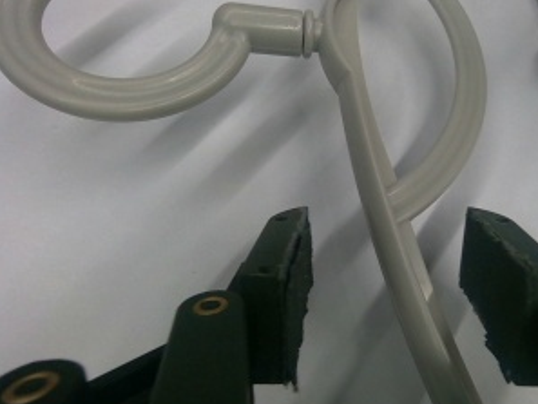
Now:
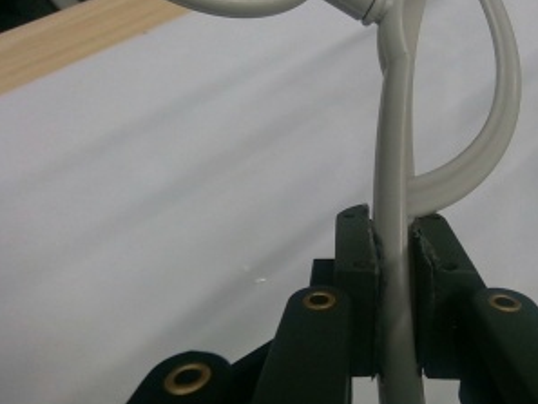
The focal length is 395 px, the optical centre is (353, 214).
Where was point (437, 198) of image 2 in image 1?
moved
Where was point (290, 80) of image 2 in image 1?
out of view
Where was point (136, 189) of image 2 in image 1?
out of view
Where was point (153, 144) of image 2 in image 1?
out of view
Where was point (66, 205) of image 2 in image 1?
out of view
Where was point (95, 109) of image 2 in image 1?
out of view
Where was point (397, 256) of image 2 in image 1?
moved
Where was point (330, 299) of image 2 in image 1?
on the gripper
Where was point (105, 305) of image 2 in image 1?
out of view
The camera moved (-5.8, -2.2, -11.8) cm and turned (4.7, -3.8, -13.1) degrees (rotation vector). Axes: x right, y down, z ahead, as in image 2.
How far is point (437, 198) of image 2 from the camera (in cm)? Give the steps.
In image 1: it moved, so can't triangulate
Depth ≈ 9.6 cm
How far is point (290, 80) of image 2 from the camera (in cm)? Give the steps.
In image 1: out of view, so can't triangulate
Depth ≈ 30.8 cm
